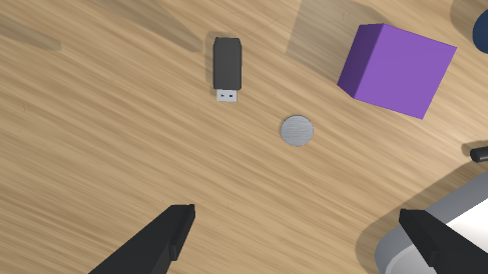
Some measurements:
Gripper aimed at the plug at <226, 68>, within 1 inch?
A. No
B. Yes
A
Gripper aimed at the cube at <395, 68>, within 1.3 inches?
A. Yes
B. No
B
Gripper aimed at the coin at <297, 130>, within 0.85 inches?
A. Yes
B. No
A
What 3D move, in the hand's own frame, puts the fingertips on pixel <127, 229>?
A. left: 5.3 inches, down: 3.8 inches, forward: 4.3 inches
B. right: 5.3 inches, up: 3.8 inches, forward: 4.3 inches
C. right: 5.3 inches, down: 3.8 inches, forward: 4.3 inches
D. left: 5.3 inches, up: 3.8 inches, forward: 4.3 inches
A
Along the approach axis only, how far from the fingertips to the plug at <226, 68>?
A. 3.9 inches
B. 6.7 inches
A
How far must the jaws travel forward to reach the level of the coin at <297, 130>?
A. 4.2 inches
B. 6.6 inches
A
